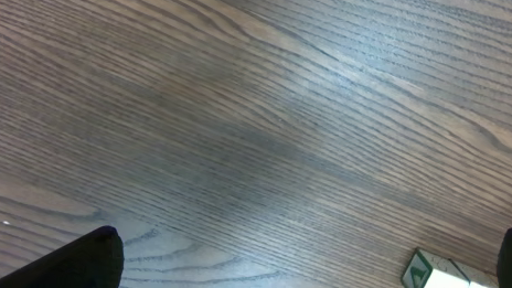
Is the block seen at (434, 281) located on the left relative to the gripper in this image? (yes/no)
No
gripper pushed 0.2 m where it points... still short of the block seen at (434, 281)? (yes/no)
No
